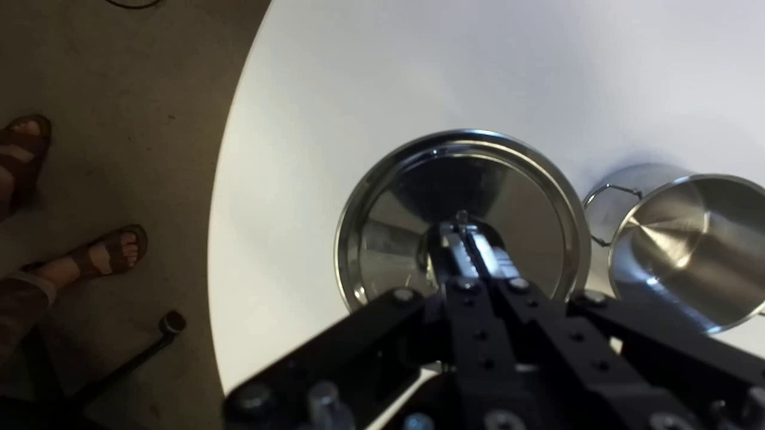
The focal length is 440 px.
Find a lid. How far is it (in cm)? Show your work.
Pixel: (468, 171)
Edges: (340, 223), (582, 211)
Size in the image = sqrt((582 - 340)^2 + (223 - 211)^2) = 242 px
Real size ≈ 9.8 cm
Depth = focal length * real size / size in the image = 440 * 9.8 / 242 = 17.8 cm
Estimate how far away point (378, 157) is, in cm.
31.7
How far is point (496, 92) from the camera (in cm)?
29.6
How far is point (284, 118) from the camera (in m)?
0.32
